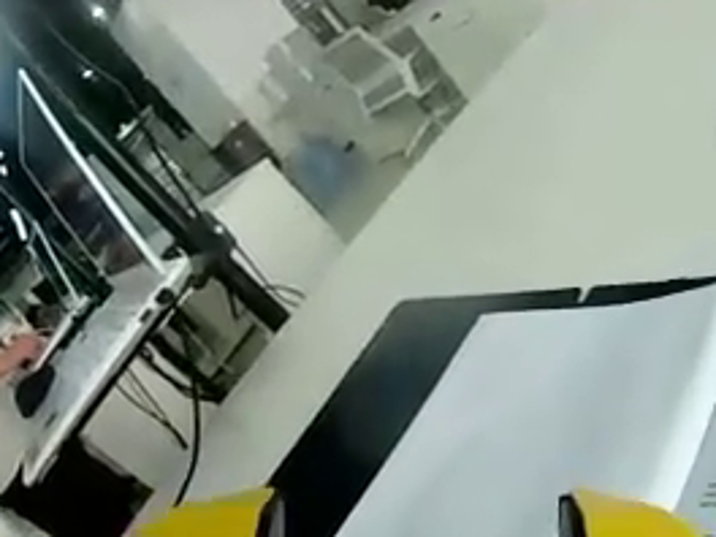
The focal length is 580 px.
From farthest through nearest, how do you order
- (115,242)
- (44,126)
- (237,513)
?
1. (115,242)
2. (44,126)
3. (237,513)

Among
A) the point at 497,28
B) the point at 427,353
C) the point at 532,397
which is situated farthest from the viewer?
the point at 497,28

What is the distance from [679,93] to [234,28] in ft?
14.35

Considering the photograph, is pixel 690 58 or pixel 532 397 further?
pixel 690 58

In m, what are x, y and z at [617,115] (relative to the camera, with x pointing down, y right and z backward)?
(-0.128, 0.215, -0.432)

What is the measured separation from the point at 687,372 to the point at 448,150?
512 millimetres

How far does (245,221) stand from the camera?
6.346 feet

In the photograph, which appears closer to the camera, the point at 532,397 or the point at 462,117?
the point at 532,397

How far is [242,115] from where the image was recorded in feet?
13.63

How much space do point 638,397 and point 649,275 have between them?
86mm

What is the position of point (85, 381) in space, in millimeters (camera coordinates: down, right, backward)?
(106, -258, -490)

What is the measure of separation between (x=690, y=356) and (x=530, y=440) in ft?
0.27

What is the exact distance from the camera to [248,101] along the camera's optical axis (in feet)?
13.64

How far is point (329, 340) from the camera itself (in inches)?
19.86

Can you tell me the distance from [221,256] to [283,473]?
343 millimetres

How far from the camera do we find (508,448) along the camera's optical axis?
0.826 ft

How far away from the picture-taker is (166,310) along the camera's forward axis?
0.51 meters

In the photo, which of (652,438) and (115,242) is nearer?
(652,438)

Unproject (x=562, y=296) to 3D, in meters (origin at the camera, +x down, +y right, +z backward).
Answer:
(0.017, 0.117, -0.314)

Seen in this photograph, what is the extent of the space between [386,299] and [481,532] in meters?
0.28

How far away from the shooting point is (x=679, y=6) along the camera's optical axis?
508mm

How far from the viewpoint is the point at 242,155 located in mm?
4477

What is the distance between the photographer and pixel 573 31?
71.0cm
